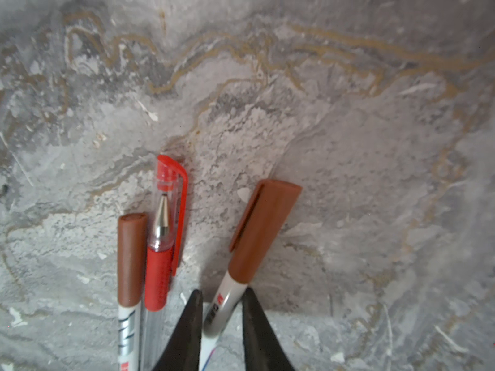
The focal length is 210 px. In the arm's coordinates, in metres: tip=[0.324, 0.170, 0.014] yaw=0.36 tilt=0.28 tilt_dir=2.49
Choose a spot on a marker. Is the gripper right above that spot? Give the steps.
Marker: at (218, 316)
Going straight down, the gripper lands at: (225, 301)
Error right in the image ≈ 0.001 m
Error up in the image ≈ 0.010 m (as if seen from straight overhead; perspective puts the point's pixel below the landing spot)
Image right, in the arm's axes = (cos(yaw), sin(yaw)) = (cos(0.36), sin(0.36)) = (0.936, 0.352)
Image up, in the arm's axes = (-sin(yaw), cos(yaw)) = (-0.352, 0.936)
Move = error right × image right + error up × image up = 0.001 × (0.936, 0.352) + 0.010 × (-0.352, 0.936) = (-0.003, 0.010) m
Target = tip + move = (0.324, 0.170) + (-0.003, 0.010) = (0.321, 0.180) m
Distance to move = √((-0.003)² + 0.010²) = 0.010 m
Lined up (within 0.02 m)? 0.010 < 0.02, so yes
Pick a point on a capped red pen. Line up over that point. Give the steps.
Capped red pen: at (164, 244)
Going straight down, the gripper lands at: (225, 301)
Error right in the image ≈ -0.026 m
Error up in the image ≈ 0.026 m
Image right, in the arm's axes = (cos(yaw), sin(yaw)) = (cos(0.36), sin(0.36)) = (0.936, 0.352)
Image up, in the arm's axes = (-sin(yaw), cos(yaw)) = (-0.352, 0.936)
Move = error right × image right + error up × image up = -0.026 × (0.936, 0.352) + 0.026 × (-0.352, 0.936) = (-0.033, 0.015) m
Target = tip + move = (0.324, 0.170) + (-0.033, 0.015) = (0.291, 0.185) m
Distance to move = √((-0.033)² + 0.015²) = 0.036 m
Lined up before moving (within 0.02 m)? 0.036 ≥ 0.02, so no
